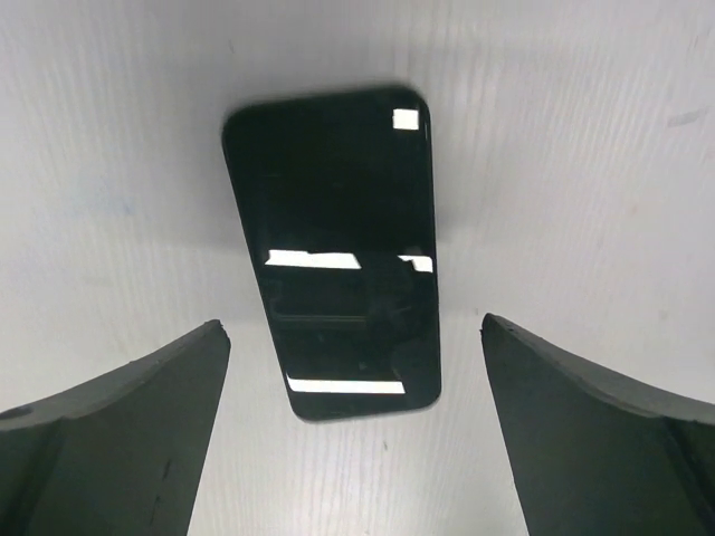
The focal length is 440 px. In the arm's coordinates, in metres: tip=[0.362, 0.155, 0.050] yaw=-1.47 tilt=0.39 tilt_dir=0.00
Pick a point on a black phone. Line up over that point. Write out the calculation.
Black phone: pixel (331, 170)
Going straight down, the gripper lands at: (352, 282)
Gap right in the picture ≈ -0.008 m
Gap up in the picture ≈ 0.045 m
Picture right, in the arm's axes = (cos(yaw), sin(yaw)) = (cos(-1.47), sin(-1.47)) = (0.101, -0.995)
Picture up, in the arm's axes = (-sin(yaw), cos(yaw)) = (0.995, 0.101)
Move = gap right × picture right + gap up × picture up = -0.008 × (0.101, -0.995) + 0.045 × (0.995, 0.101) = (0.044, 0.013) m
Goal = tip + move = (0.362, 0.155) + (0.044, 0.013) = (0.406, 0.168) m
Distance to move = √(0.044² + 0.013²) = 0.046 m
Lined up before moving (within 0.02 m)? 0.046 ≥ 0.02, so no
